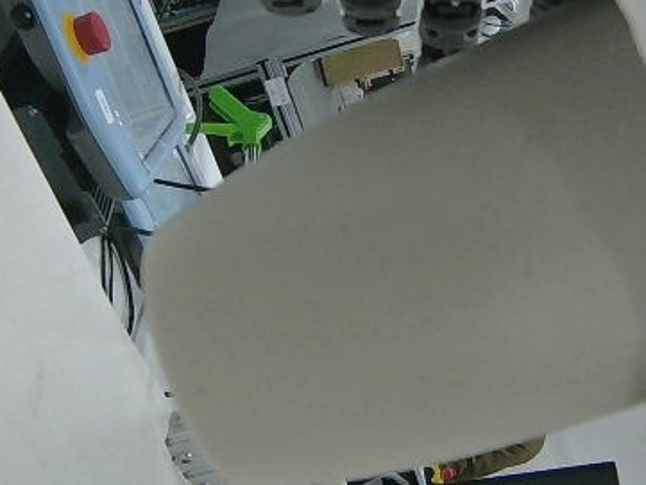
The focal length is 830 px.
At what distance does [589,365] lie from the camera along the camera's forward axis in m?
0.113

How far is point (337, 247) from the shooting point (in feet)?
0.397

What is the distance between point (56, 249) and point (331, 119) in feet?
1.348

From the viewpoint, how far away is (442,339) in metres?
0.116

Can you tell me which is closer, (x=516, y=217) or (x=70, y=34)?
(x=516, y=217)

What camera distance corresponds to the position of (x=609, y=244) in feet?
0.351

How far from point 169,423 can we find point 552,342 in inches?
20.83

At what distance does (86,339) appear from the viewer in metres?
0.521

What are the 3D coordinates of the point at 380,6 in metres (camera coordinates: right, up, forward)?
(0.010, 0.043, 0.146)

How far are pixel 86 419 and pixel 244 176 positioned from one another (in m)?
0.396

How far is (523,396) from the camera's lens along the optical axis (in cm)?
11.8

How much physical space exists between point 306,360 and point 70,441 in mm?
386

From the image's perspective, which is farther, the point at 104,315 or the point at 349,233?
the point at 104,315

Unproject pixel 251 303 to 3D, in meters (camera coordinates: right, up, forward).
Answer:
(-0.011, -0.009, 0.127)

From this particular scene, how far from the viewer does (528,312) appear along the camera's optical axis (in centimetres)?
11.1

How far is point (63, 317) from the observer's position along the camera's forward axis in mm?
500

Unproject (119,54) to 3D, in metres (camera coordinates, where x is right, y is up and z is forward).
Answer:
(-0.165, 0.152, 0.670)

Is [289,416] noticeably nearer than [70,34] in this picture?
Yes

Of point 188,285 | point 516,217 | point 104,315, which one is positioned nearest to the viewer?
point 516,217

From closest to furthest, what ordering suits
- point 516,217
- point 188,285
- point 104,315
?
1. point 516,217
2. point 188,285
3. point 104,315

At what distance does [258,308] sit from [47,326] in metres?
0.383

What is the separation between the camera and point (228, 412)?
132 mm
